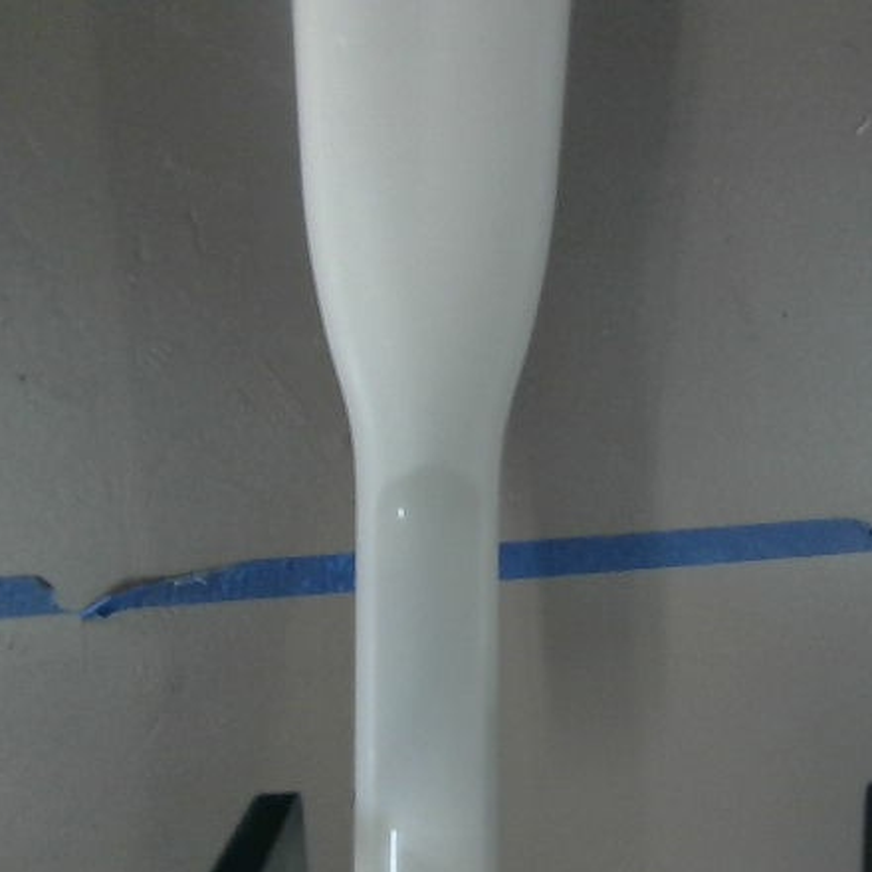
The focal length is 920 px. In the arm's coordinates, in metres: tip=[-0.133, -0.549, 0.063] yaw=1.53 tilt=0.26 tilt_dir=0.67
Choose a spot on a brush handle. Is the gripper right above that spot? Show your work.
Brush handle: pixel (431, 98)
Spot straight below the gripper: (514, 637)
Offset right in the image ≈ -0.020 m
Offset up in the image ≈ 0.115 m
Image right, in the arm's axes = (cos(yaw), sin(yaw)) = (cos(1.53), sin(1.53)) = (0.041, 0.999)
Image up, in the arm's axes = (-sin(yaw), cos(yaw)) = (-0.999, 0.041)
Move = offset right × image right + offset up × image up = -0.020 × (0.041, 0.999) + 0.115 × (-0.999, 0.041) = (-0.116, -0.015) m
New position = tip + move = (-0.133, -0.549) + (-0.116, -0.015) = (-0.249, -0.564) m
Distance to move = √((-0.116)² + (-0.015)²) = 0.117 m
Lined up (within 0.02 m)? 0.117 ≥ 0.02, so no
